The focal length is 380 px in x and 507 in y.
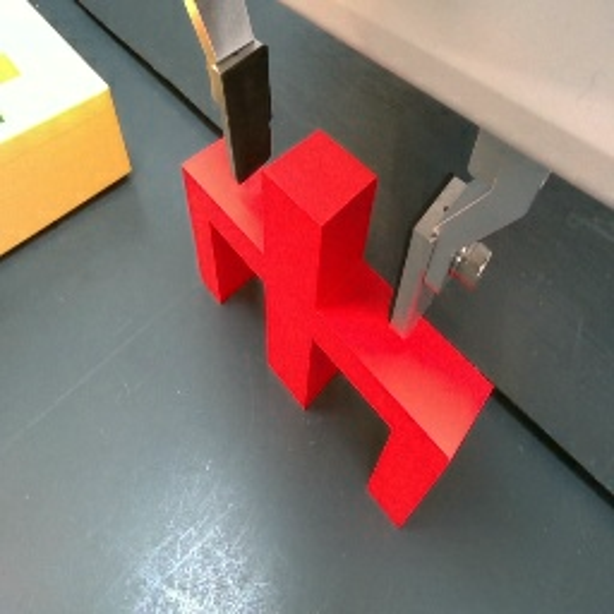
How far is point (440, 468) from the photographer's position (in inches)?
5.03

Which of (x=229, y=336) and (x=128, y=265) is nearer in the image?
(x=229, y=336)

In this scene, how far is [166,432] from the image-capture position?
19.0cm

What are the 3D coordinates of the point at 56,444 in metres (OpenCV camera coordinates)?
(-0.121, 0.052, 0.184)

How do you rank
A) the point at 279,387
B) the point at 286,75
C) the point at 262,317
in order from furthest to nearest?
the point at 286,75
the point at 262,317
the point at 279,387

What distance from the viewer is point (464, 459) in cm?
19.1

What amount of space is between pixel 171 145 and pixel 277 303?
0.19 metres

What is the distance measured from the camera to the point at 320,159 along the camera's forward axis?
13.8 cm

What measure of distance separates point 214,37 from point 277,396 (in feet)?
0.43

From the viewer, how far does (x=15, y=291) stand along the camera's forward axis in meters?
0.23

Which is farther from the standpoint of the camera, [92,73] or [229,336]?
[92,73]

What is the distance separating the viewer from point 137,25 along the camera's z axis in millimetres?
351

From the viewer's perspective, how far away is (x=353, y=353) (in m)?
0.14

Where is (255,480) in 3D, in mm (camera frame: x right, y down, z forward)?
(-22, 63, 181)

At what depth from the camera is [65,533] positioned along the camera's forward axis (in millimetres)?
166

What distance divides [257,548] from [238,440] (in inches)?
1.58

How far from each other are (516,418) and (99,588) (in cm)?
21.3

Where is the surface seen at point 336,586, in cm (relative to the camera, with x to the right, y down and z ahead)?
(1.6, 9.1, 16.2)

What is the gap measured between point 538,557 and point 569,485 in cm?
3.6

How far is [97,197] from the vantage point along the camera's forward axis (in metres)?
0.27

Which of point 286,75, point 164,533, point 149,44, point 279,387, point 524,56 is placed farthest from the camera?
point 149,44

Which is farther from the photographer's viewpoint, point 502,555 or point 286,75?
point 286,75

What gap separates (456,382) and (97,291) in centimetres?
20.7
